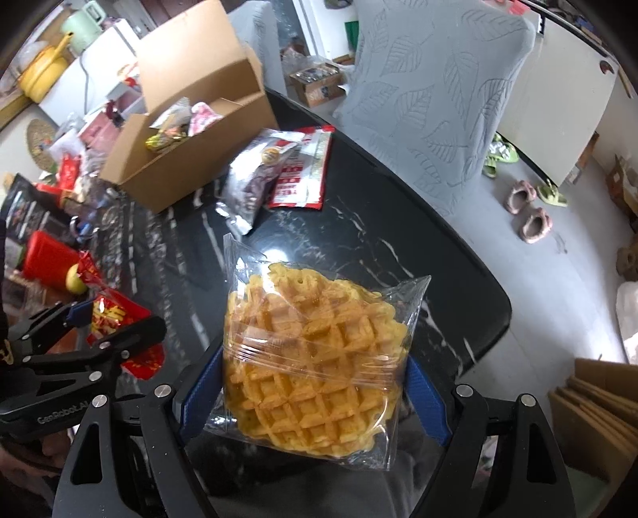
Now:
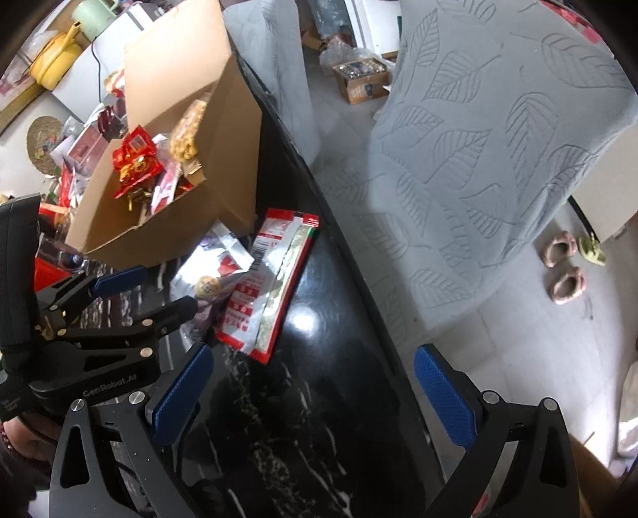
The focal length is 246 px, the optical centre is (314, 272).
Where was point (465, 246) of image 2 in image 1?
[434, 174]
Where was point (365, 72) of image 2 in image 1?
[321, 76]
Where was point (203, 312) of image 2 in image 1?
[261, 183]
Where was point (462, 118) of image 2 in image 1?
[412, 82]
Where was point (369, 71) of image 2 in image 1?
[323, 74]
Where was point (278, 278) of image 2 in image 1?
[316, 157]
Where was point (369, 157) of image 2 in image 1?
[342, 129]
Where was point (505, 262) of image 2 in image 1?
[468, 178]
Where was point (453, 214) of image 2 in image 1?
[419, 153]
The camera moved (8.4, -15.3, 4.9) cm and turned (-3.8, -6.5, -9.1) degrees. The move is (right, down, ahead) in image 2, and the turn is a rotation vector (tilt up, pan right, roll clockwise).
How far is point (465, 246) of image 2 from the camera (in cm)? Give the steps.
In image 1: (434, 174)
Lens distortion: too large to triangulate
Depth ≈ 36.9 cm
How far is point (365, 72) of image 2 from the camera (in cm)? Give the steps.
In image 1: (321, 76)
Lens distortion: too large to triangulate
Depth ≈ 111.3 cm
